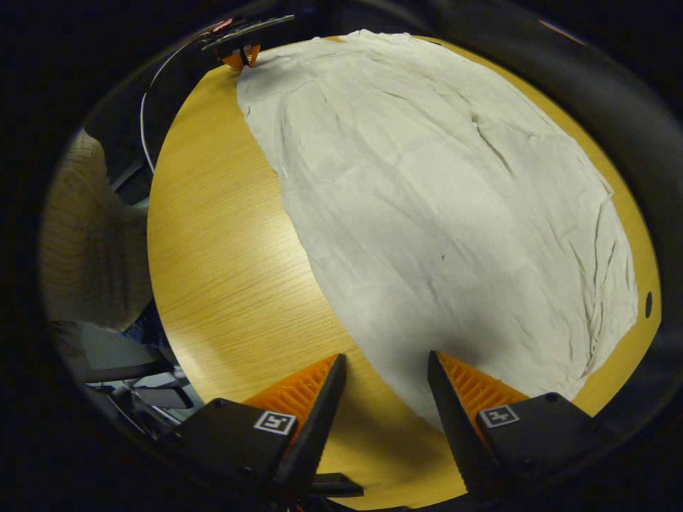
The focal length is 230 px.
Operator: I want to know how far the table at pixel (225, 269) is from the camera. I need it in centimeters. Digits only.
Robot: 16.0
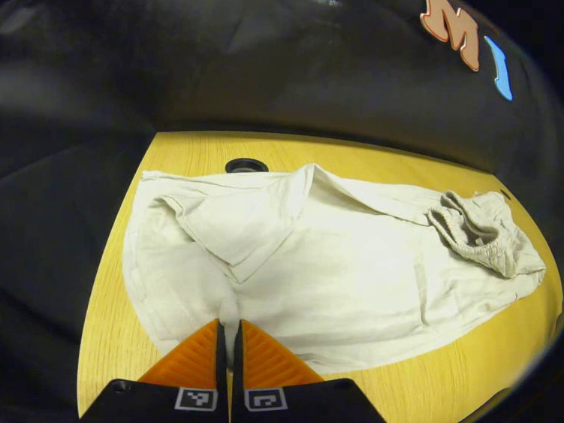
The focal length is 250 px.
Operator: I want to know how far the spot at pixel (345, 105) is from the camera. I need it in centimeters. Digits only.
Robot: 33.9
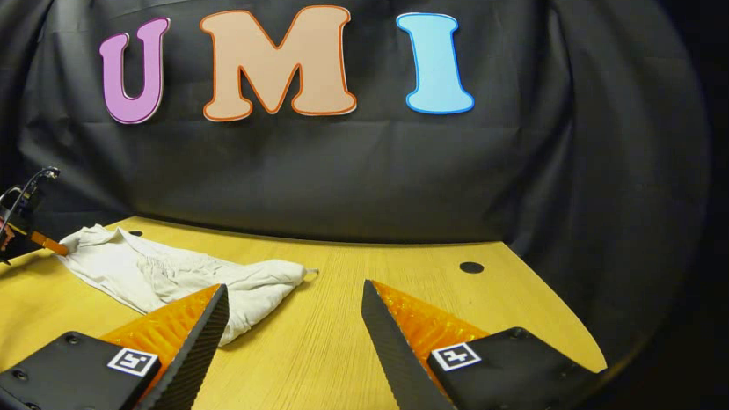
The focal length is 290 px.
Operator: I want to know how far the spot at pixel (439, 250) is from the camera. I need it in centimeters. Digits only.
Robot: 69.0
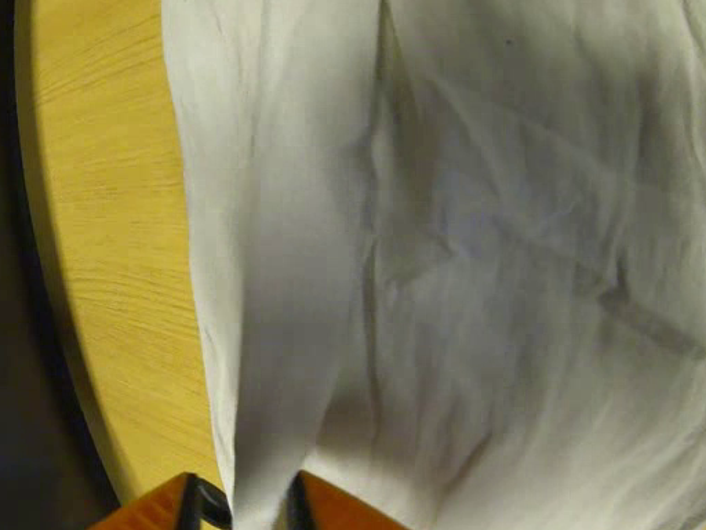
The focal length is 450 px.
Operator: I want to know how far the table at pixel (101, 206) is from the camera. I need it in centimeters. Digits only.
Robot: 18.1
